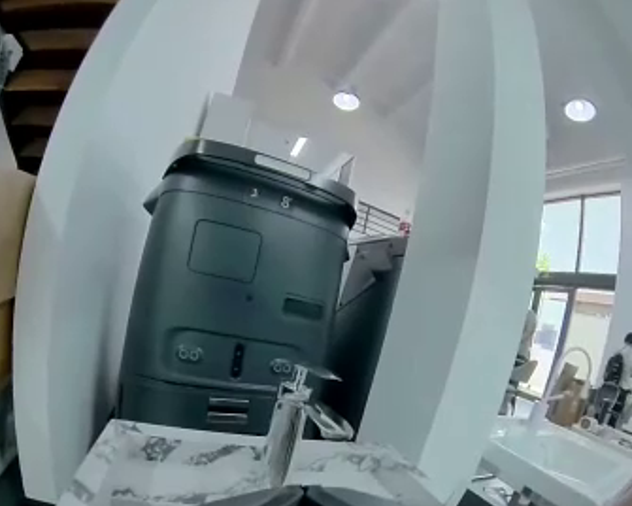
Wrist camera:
Q: Give me the range from the camera to the point at [104, 318]. Use inches. Return JSON.
A: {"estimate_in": 29}
Q: Estimate the distance from the camera to the dark grey machine near [236, 314]. Use inches. Return JSON.
A: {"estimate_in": 25}
Q: Can you tell if the point at [459, 437] is more than 8 inches away from the camera? Return JSON.
A: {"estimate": true}
Q: Measure the point at [423, 431] to the dark grey machine near [236, 314], straight line. Use inches. Return JSON.
A: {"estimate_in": 19}
